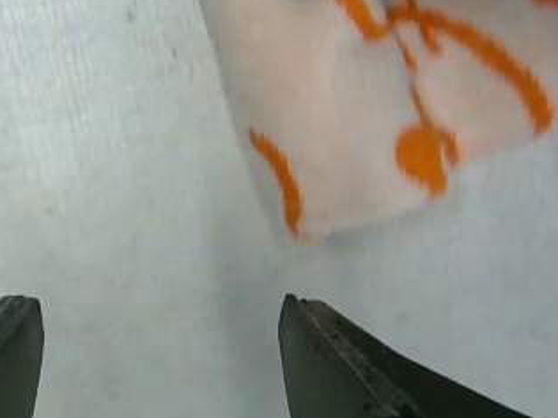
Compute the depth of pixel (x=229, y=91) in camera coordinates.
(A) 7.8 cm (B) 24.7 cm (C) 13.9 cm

B

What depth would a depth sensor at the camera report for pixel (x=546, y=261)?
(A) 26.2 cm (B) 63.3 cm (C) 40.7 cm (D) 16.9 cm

A

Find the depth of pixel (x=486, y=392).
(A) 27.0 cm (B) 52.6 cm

A

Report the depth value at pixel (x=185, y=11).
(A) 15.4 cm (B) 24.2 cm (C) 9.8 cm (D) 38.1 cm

B

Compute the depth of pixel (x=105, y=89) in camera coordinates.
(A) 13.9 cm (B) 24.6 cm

B

